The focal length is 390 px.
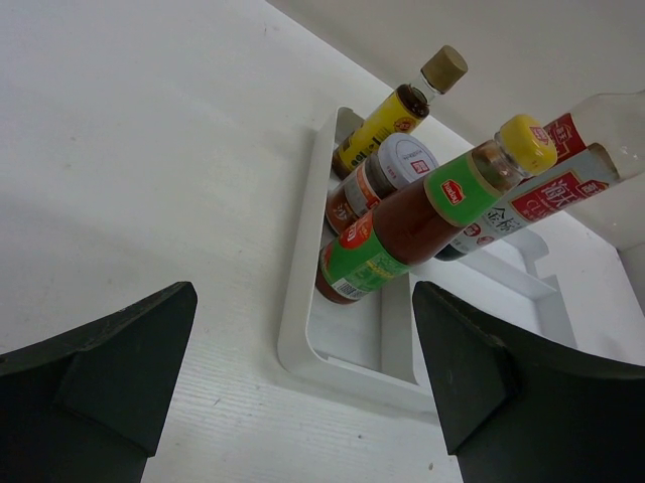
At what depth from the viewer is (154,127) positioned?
0.314 metres

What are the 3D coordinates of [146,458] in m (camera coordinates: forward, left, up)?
(0.109, 0.047, -0.059)

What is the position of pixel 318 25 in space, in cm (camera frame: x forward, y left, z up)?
(55.0, -0.6, 31.3)

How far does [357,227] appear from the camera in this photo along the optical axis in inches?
11.38

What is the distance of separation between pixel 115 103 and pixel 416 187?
0.786 ft

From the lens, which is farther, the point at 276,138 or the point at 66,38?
the point at 276,138

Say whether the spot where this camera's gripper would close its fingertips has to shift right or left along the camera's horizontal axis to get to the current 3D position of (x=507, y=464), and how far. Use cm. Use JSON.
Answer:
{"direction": "right", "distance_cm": 4.3}

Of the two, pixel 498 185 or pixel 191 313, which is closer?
pixel 191 313

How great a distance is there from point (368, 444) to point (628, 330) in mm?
595

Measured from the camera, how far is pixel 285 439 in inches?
10.07

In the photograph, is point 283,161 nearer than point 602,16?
Yes

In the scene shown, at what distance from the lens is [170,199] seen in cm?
29.2

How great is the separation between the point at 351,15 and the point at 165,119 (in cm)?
34.7

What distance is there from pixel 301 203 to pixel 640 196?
0.714 meters

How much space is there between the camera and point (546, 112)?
24.04 inches

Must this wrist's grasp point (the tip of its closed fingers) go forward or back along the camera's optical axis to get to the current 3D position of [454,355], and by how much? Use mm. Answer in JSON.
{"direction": "back", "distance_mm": 44}

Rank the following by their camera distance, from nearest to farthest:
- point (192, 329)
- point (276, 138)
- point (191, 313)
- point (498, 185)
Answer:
1. point (191, 313)
2. point (498, 185)
3. point (192, 329)
4. point (276, 138)

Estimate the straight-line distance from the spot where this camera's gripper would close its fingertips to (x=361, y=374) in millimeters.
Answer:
135

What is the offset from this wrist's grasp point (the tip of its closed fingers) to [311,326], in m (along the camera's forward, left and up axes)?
(0.156, -0.002, -0.045)

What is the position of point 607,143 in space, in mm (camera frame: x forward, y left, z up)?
(264, -199, 71)

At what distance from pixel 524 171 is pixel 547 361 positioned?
0.166 metres

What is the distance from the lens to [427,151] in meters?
0.335

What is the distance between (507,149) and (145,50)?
0.315 meters

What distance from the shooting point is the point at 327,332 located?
1.022 feet

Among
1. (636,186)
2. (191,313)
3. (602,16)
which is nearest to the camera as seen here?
(191,313)

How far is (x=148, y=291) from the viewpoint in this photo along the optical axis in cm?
25.2

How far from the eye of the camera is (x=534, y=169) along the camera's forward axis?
0.677 feet
